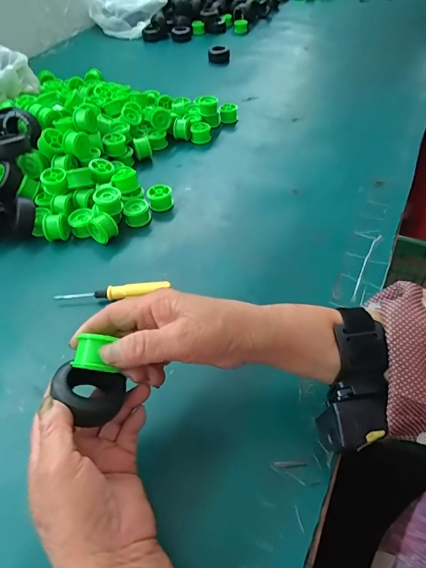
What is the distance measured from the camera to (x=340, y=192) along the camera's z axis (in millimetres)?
527

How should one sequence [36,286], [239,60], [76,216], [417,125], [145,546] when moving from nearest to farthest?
[145,546]
[36,286]
[76,216]
[417,125]
[239,60]

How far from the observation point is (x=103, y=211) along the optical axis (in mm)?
485

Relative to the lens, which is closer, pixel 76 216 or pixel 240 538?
pixel 240 538

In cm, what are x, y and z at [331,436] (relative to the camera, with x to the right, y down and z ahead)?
(8.2, 10.6, 27.1)

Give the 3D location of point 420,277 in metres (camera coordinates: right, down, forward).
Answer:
(0.500, -0.017, 0.937)

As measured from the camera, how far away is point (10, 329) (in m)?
0.403

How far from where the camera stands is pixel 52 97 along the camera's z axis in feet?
2.082

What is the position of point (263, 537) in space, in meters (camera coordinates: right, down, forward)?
(0.035, 0.174, 0.267)

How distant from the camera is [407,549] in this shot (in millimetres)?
309

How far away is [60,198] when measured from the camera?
0.501m

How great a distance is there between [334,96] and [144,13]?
0.618m

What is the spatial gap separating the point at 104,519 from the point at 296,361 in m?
0.157

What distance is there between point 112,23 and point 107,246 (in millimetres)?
891

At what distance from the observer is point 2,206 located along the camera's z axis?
19.01 inches

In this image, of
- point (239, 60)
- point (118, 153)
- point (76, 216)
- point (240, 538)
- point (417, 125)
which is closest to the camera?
point (240, 538)

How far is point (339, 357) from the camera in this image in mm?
271

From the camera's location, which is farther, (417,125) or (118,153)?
(417,125)

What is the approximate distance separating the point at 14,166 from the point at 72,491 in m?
0.445

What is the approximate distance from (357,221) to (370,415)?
28.8 centimetres

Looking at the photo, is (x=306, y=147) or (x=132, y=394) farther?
(x=306, y=147)

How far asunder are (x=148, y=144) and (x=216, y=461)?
471 mm

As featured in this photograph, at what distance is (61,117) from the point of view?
57.3 cm
